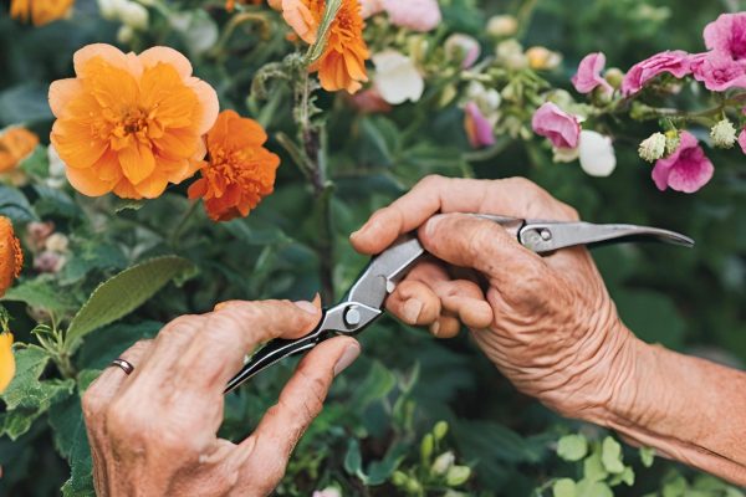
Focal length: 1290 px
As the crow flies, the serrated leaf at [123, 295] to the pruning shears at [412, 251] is 129 mm.
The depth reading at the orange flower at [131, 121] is 530 mm.
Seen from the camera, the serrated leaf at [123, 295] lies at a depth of 567 mm.
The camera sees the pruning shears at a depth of 579 mm.
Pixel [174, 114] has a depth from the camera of 527 mm.
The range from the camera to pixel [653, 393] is 582 mm.
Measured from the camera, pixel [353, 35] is 555 mm away.
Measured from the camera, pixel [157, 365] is 498 mm away.
